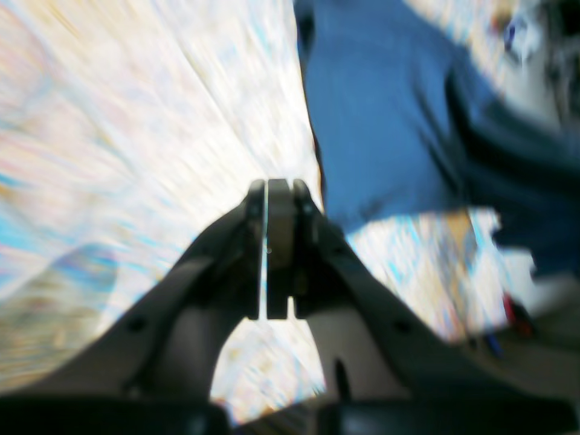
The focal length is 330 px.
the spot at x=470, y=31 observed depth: 28 inches
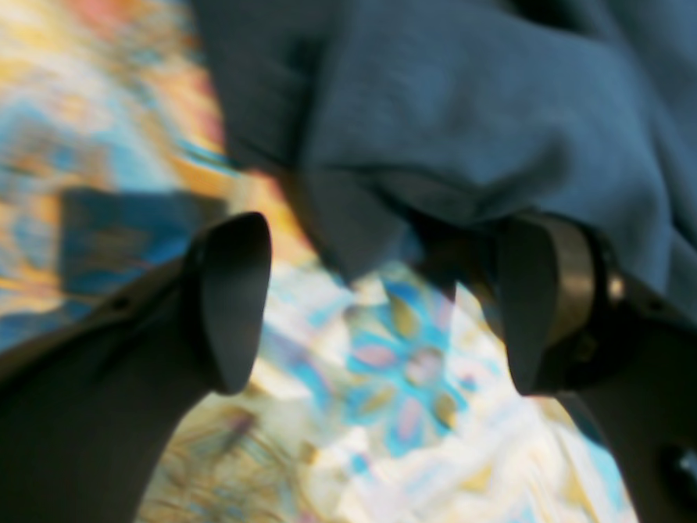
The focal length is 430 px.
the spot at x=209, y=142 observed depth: 5 inches
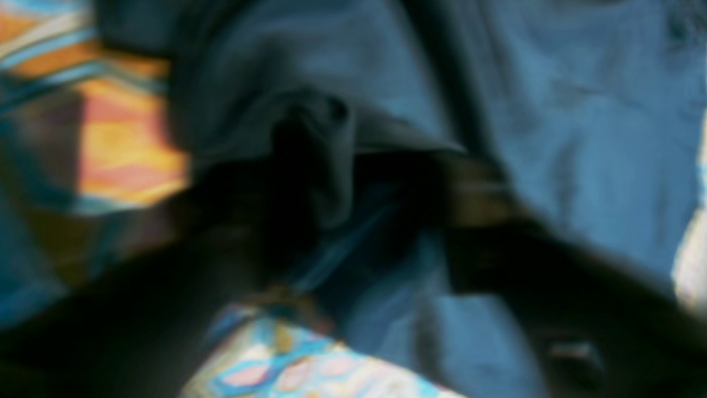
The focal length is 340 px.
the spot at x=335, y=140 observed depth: 4 inches
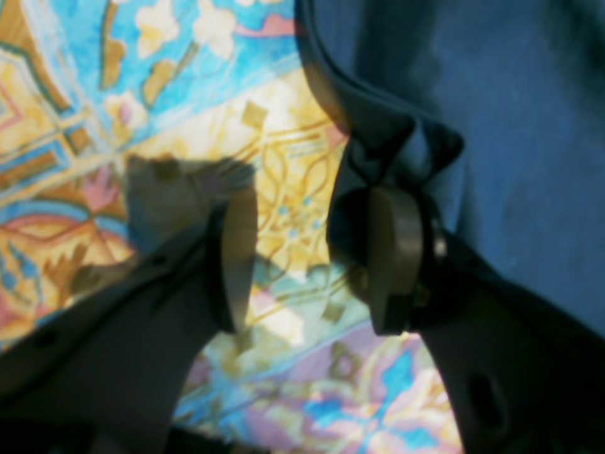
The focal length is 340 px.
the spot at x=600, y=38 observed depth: 4 inches
